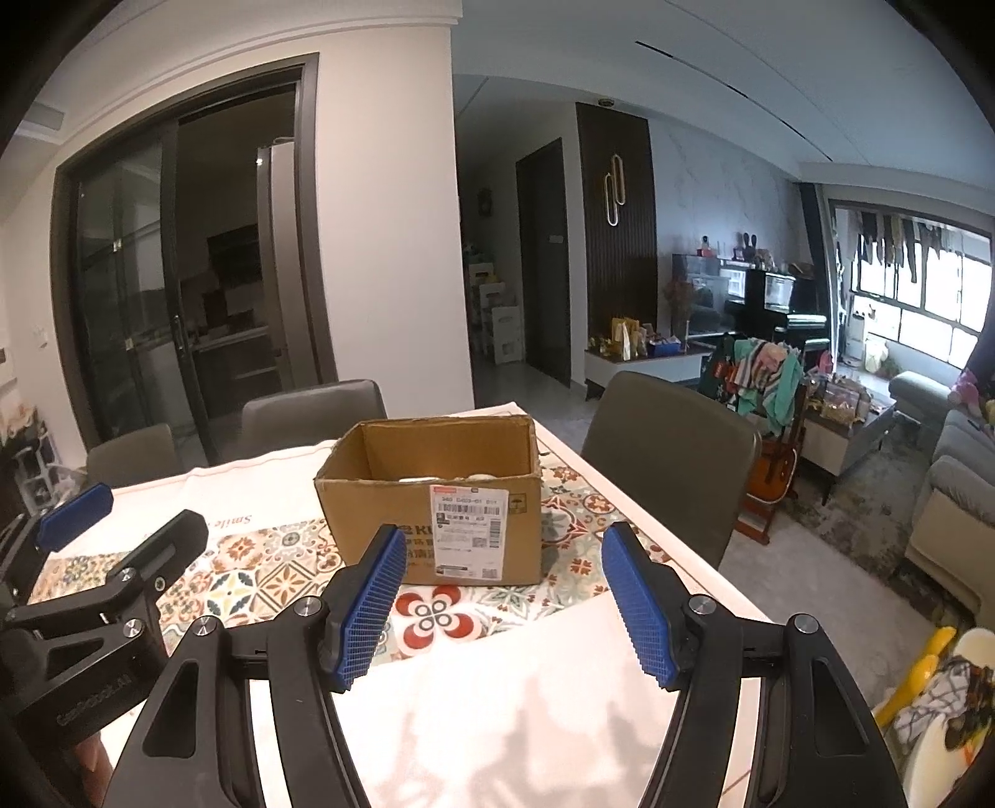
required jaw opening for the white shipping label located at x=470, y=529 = 7.4 cm.
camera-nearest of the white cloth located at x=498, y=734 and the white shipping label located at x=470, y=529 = The white cloth.
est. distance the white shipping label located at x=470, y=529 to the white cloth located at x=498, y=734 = 20.1 cm.
